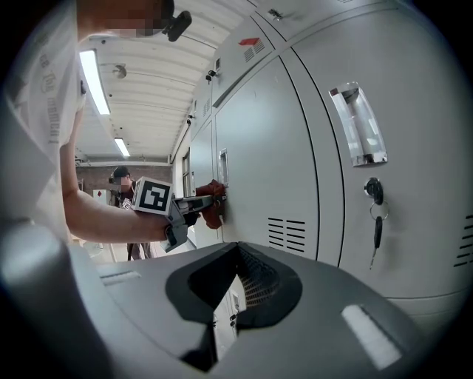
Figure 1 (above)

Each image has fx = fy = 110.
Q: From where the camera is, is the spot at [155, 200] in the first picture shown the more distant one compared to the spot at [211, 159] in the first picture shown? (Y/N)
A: N
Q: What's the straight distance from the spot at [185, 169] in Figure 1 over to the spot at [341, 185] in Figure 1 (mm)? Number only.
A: 3994
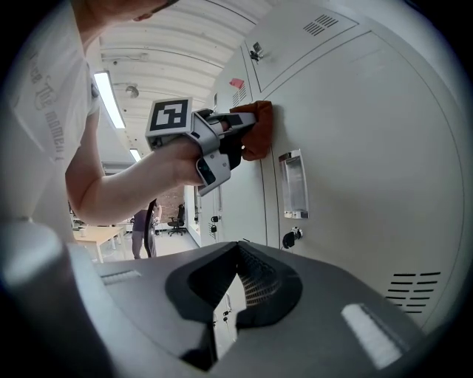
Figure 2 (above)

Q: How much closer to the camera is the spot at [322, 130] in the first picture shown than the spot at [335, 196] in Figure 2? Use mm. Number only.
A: 21
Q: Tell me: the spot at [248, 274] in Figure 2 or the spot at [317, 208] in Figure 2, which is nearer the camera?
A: spot at [248, 274] in Figure 2
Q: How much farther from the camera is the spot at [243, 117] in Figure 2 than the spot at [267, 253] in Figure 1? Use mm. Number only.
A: 94
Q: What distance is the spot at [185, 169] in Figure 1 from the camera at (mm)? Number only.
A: 3556
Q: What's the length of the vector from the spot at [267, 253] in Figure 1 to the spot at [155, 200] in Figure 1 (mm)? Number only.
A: 208
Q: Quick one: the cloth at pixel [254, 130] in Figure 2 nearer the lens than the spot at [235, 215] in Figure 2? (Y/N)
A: Y
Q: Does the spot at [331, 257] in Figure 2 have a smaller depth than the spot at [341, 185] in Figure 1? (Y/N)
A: N
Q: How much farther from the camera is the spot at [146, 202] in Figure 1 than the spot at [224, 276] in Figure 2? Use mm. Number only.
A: 92
